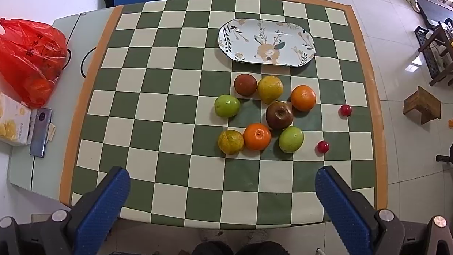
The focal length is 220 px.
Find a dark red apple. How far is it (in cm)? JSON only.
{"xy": [279, 115], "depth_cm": 49.8}
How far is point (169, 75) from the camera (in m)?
0.61
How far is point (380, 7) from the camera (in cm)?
174.9
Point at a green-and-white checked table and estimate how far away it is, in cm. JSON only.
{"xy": [154, 117], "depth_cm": 55.9}
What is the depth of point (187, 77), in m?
0.60
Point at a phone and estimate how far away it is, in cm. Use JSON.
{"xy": [40, 128], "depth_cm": 54.0}
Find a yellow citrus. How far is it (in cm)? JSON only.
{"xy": [270, 89], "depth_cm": 52.3}
